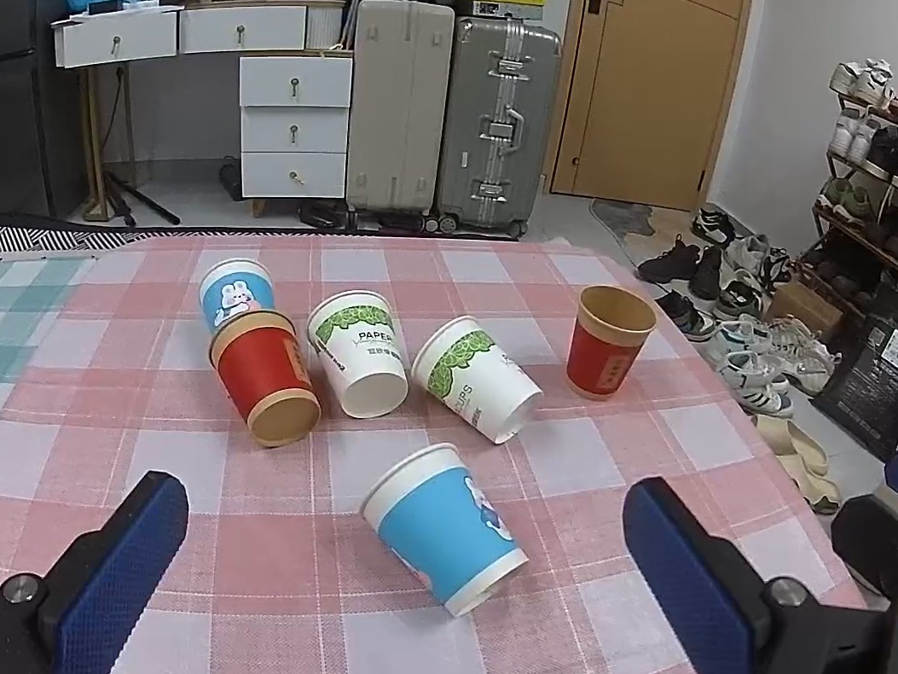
[request] In a mirror-image copy of the picture, is the blue paper cup @ 425,508 farther left than the red cup @ 254,354? Answer in JSON.
[reply] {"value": "yes"}
[request] Approaching the blue paper cup @ 425,508 to sweep it over to the red cup @ 254,354: come at it from the right or left, in camera terms? Answer in JSON.
[reply] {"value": "right"}
[request] If detections are sorted by top-left-origin y in ascending order, which comes first, the red cup @ 254,354 or the blue paper cup @ 425,508? Answer in JSON.
[reply] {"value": "the red cup"}
